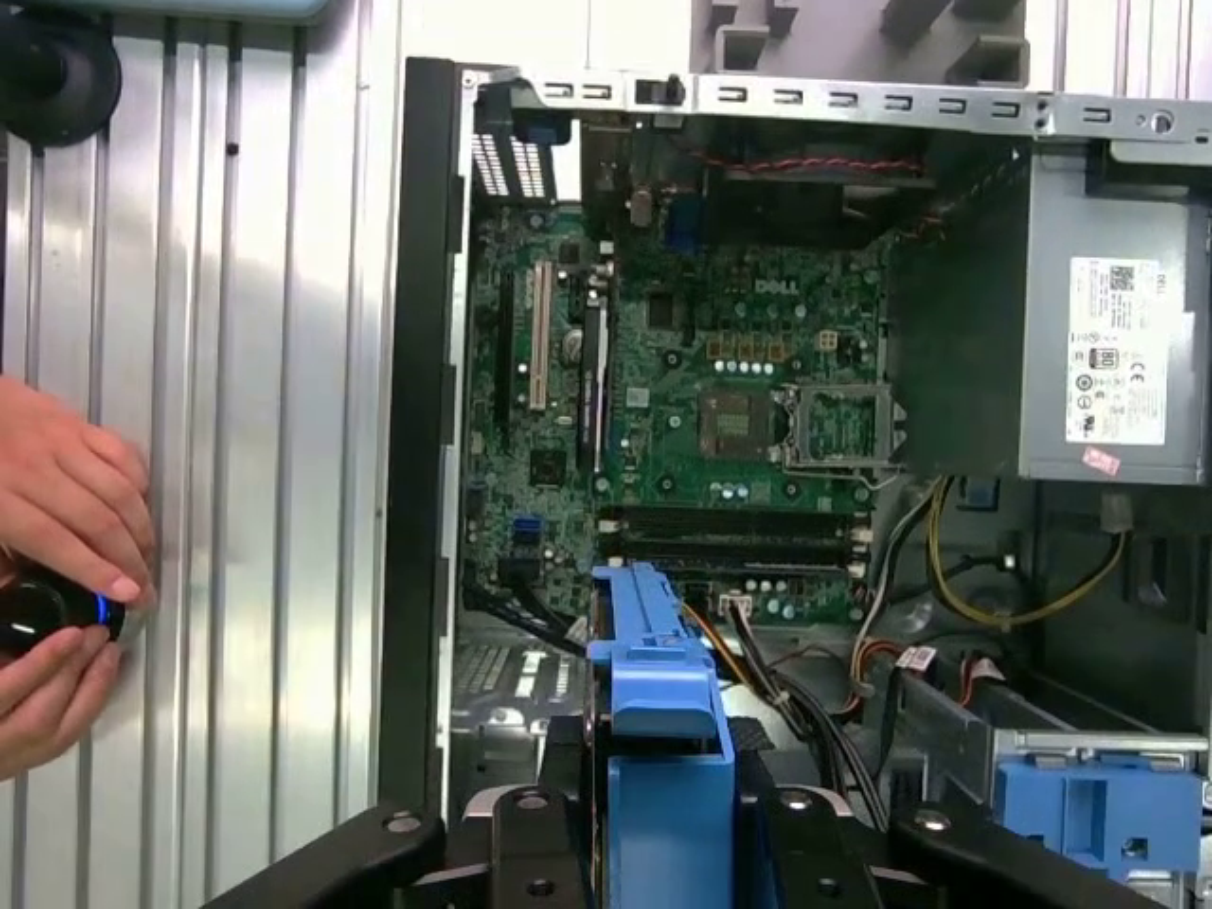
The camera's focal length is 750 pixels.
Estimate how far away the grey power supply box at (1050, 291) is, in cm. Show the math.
Physical span ≈ 13.9 cm
Edges: (1044, 477), (1056, 146)
Span in the image = √((1056 - 1044)² + (477 - 146)²) = 331 px
Depth = focal length · physical span / span in the image = 750 · 13.9 / 331 = 31.5 cm
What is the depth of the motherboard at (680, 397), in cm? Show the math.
Physical span ≈ 20.0 cm
Edges: (672, 581), (687, 246)
Span in the image = √((687 - 672)² + (581 - 246)²) = 335 px
Depth = focal length · physical span / span in the image = 750 · 20.0 / 335 = 44.8 cm
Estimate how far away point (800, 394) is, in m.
0.44
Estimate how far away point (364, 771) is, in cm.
46.5
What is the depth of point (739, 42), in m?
0.43
